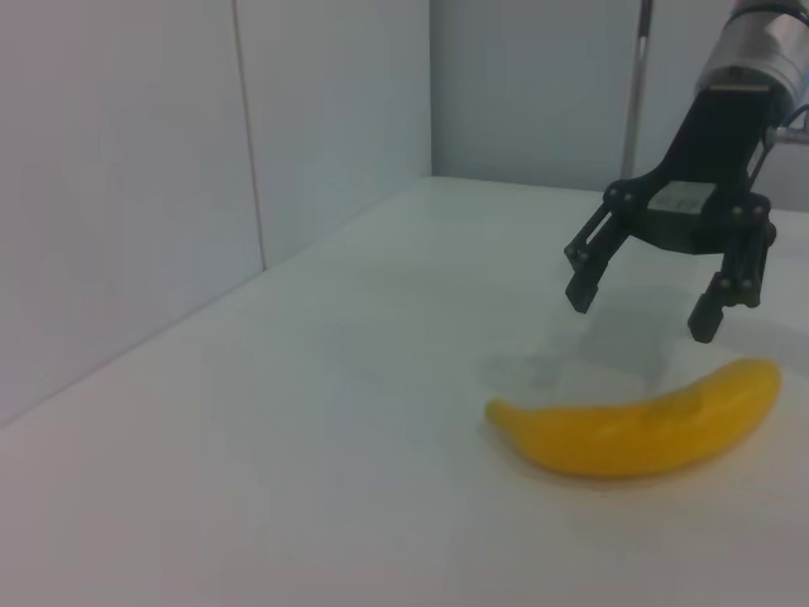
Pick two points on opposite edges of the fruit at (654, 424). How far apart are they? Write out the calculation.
Real size ≈ 15.4 cm
Endpoints: (515, 447), (773, 405)
Size in pixels = √((773 − 515)² + (447 − 405)²) = 261 px
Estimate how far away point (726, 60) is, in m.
0.472
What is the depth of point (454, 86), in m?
0.965
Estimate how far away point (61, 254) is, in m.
0.490
